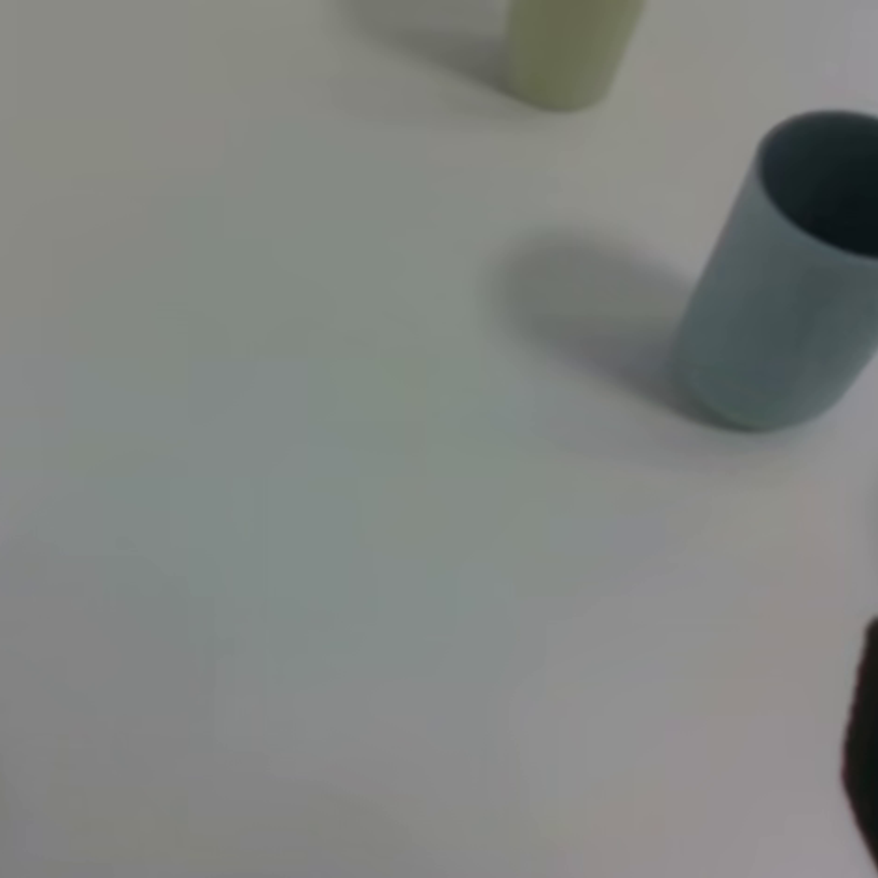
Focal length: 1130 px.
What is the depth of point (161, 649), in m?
0.317
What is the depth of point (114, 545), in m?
0.338
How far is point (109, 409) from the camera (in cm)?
37.2
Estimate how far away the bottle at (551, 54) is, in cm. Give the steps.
Real size: about 4.7 cm
Opposite edges: (507, 54), (623, 54)
Size in the image = 623 - 507 = 116 px
Depth = focal length * real size / size in the image = 1130 * 4.7 / 116 = 45.8 cm
